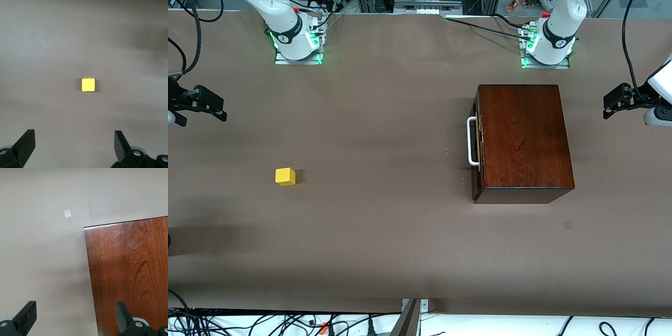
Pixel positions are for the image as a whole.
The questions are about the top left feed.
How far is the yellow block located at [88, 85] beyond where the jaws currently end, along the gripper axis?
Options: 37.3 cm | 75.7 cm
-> 37.3 cm
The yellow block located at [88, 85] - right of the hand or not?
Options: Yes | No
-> Yes
